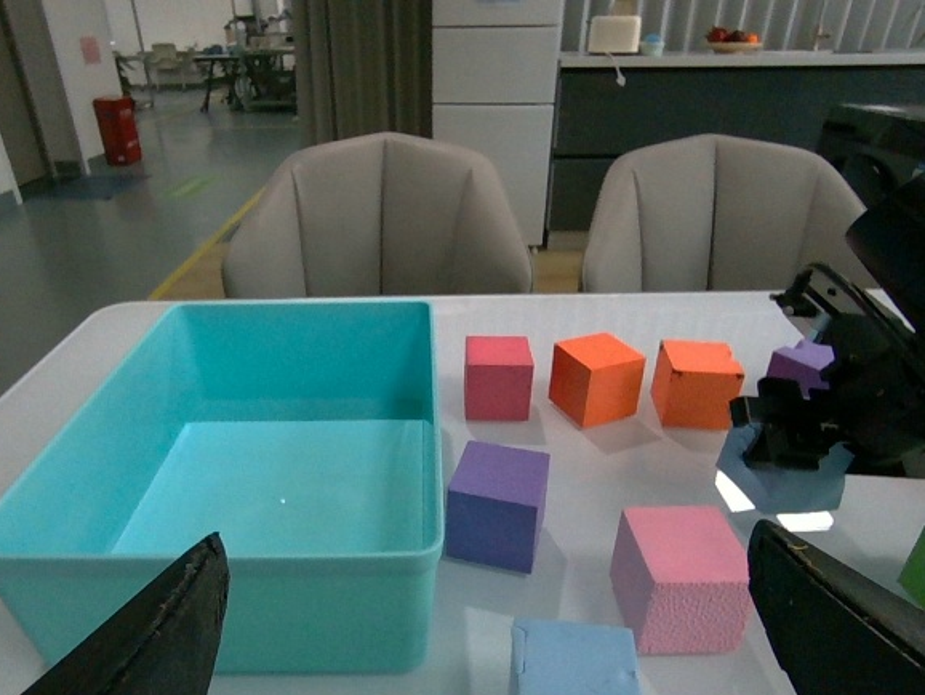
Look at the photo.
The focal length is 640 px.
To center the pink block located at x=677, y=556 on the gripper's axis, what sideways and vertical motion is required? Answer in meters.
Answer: Move 0.139 m right and 0.185 m down.
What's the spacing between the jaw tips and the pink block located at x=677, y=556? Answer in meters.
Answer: roughly 0.295 m
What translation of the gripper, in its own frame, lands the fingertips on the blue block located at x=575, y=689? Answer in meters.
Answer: The gripper should go 0.065 m right, 0.189 m down and 0.104 m forward.
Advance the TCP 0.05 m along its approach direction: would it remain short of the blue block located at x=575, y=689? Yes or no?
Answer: yes
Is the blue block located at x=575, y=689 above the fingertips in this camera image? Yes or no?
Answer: No.
